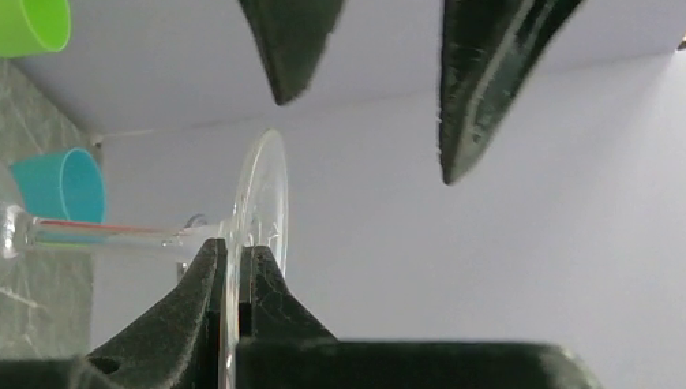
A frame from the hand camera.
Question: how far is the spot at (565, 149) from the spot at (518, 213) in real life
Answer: 0.119 meters.

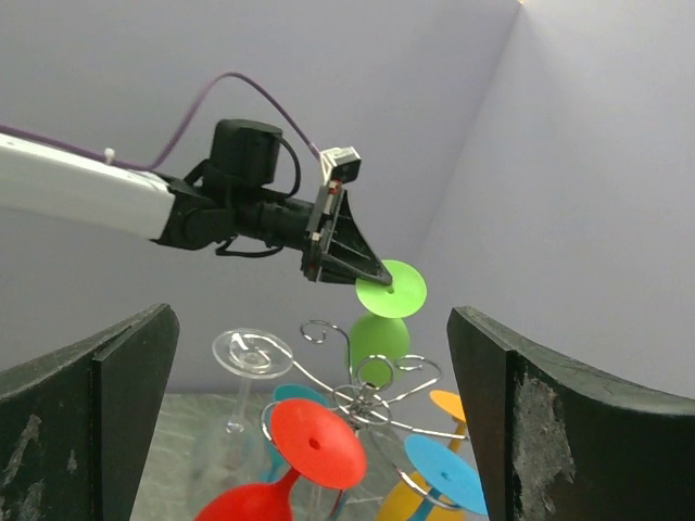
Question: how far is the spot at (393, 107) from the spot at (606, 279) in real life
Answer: 0.454 meters.

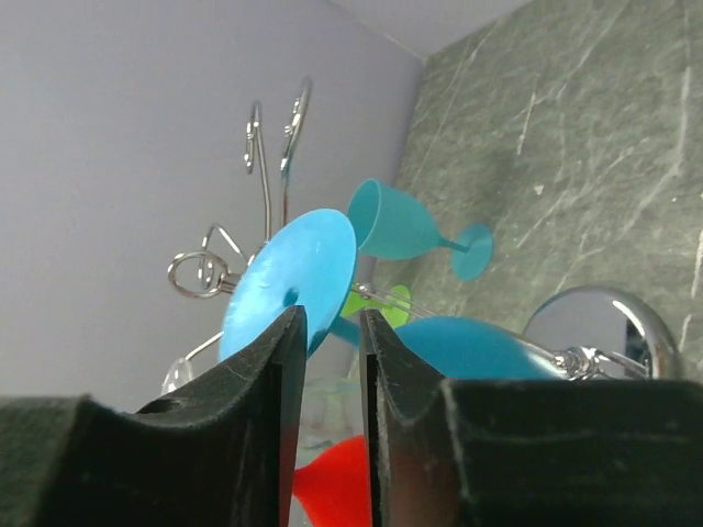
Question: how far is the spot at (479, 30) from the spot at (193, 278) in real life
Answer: 0.572 meters.

